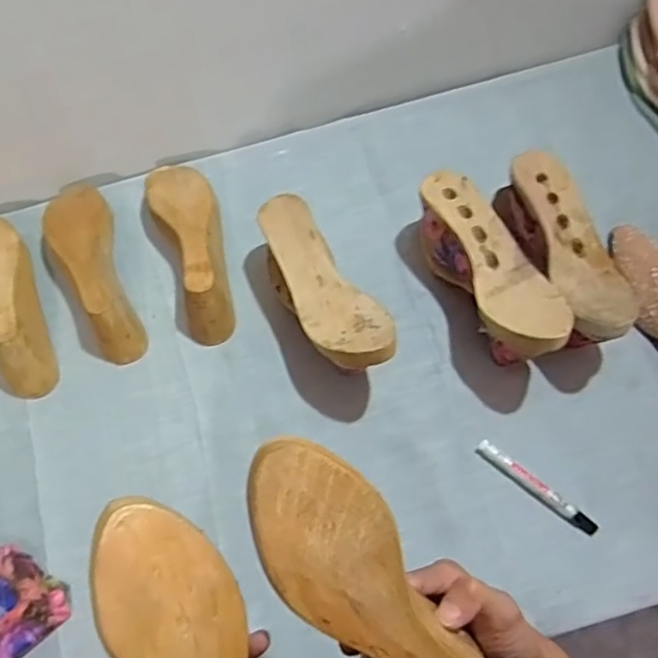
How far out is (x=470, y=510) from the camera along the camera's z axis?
2.367ft

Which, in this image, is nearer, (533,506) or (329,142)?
(533,506)

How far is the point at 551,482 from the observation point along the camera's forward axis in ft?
2.46

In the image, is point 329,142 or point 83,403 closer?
point 83,403

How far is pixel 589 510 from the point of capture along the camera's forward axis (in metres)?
0.74

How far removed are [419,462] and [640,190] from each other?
502 millimetres

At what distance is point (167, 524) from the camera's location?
36.3cm

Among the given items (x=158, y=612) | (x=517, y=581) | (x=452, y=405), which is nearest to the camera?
(x=158, y=612)

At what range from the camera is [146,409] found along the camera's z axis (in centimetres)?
75.4

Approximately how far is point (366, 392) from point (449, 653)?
0.40m

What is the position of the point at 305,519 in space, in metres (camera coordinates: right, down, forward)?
(-0.015, 0.112, 0.365)

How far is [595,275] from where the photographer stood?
0.75 metres

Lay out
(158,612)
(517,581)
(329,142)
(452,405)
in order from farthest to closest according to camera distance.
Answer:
(329,142) > (452,405) > (517,581) > (158,612)

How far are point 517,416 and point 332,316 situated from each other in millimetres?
261

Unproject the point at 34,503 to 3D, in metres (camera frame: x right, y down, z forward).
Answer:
(-0.338, 0.201, 0.699)

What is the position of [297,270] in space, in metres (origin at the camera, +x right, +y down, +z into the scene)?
(-0.038, -0.062, 0.732)

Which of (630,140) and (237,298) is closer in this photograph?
(237,298)

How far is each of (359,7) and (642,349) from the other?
567mm

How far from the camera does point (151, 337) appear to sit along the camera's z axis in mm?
794

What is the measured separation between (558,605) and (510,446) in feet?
0.58

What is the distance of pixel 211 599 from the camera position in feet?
1.18

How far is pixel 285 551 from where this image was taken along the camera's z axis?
361 millimetres
